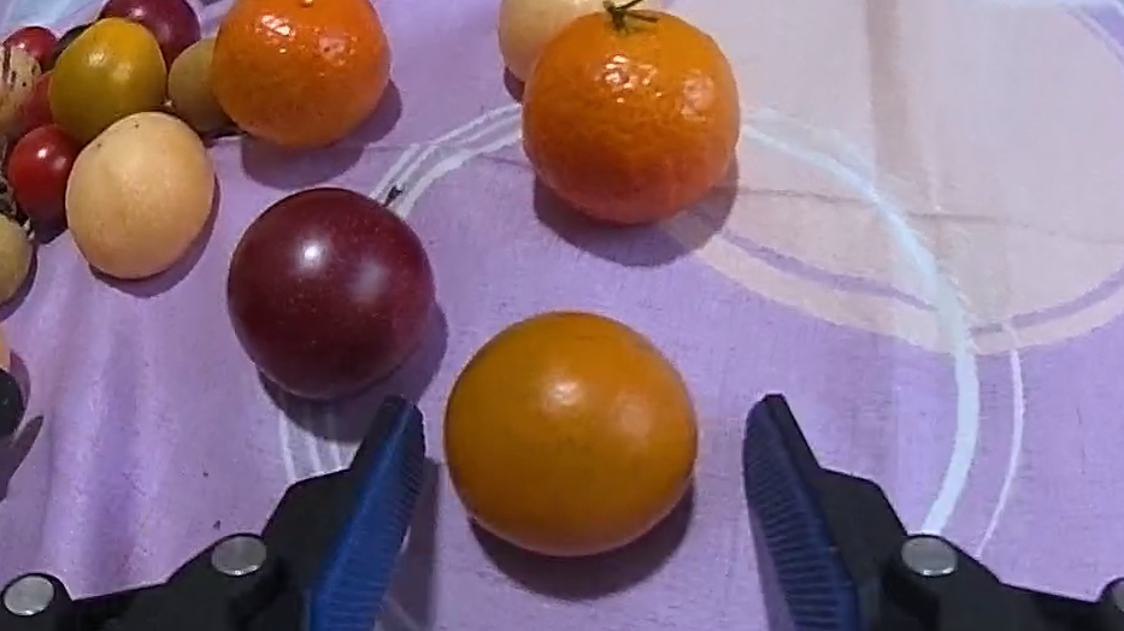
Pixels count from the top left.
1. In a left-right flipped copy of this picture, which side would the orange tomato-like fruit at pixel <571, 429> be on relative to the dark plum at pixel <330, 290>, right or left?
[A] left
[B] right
A
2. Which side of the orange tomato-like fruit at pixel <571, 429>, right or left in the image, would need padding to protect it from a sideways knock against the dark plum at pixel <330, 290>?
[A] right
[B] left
B
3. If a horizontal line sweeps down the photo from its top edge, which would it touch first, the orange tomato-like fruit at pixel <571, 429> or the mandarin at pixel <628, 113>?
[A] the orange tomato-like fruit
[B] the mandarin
B
